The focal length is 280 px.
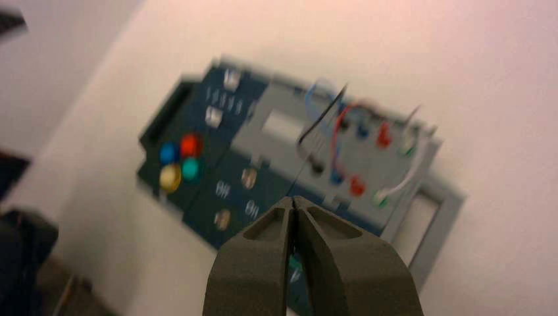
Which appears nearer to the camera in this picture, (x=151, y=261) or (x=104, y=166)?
(x=151, y=261)

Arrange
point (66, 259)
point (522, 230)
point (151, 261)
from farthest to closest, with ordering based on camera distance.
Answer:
1. point (66, 259)
2. point (151, 261)
3. point (522, 230)

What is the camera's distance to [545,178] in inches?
10.30

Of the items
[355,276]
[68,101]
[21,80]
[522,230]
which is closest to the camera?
[355,276]

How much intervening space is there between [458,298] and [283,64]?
1.236 feet

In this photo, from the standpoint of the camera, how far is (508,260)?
0.25 meters

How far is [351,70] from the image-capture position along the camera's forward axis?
397 millimetres

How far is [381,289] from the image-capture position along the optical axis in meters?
0.07

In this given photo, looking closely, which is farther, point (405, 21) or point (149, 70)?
point (149, 70)

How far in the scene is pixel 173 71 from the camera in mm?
554

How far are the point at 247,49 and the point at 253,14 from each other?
7.7cm

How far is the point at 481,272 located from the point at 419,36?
0.968ft

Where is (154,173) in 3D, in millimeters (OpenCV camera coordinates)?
(-160, 18, 370)

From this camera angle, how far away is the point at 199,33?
56.1 cm

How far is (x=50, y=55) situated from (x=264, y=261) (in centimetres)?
74.3

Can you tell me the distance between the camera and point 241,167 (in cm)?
32.7

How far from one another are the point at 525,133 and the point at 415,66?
0.467 ft

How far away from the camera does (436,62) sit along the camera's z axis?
1.155 ft

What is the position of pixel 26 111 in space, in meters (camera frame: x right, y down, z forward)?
(-0.542, -0.105, 0.605)

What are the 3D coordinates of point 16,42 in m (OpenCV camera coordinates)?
(-0.508, -0.231, 0.548)

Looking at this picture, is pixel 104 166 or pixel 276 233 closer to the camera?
pixel 276 233

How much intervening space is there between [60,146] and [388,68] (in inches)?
26.50

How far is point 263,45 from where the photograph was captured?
48.4cm
